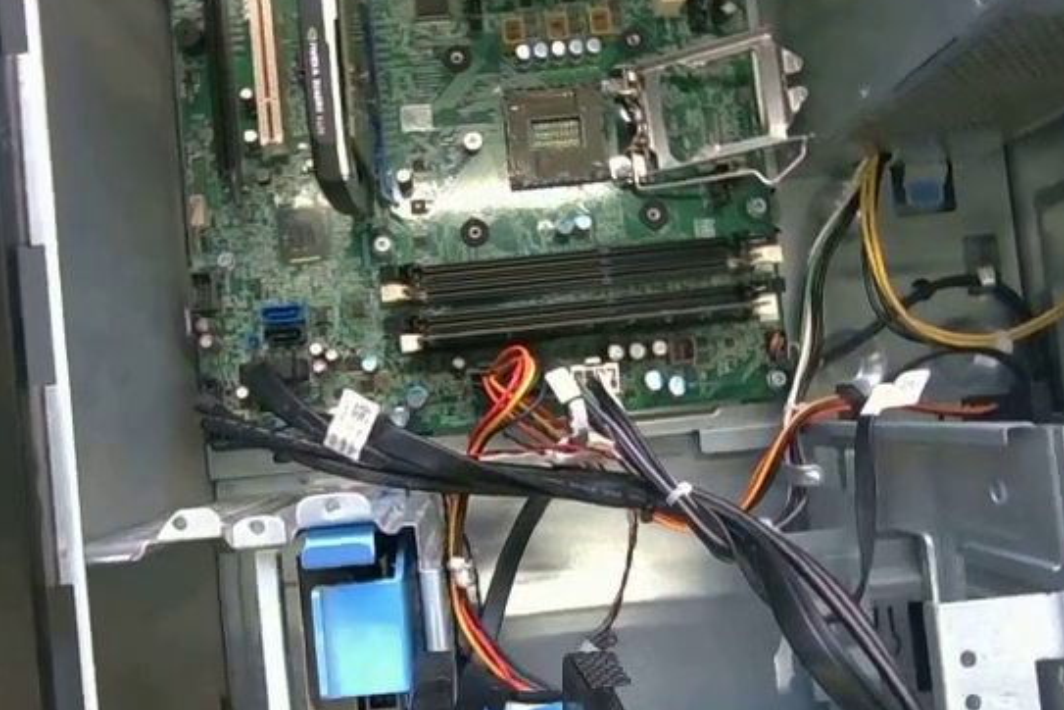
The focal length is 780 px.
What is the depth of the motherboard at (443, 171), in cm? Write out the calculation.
Real size ≈ 24.0 cm
Edge pixels: (185, 171), (767, 171)
Size in the image = 767 − 185 = 582 px
Distance = focal length × real size ÷ size in the image = 780 × 24.0 ÷ 582 = 32.2 cm
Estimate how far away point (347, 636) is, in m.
0.18
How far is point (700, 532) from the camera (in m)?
0.26
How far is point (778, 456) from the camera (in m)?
0.30
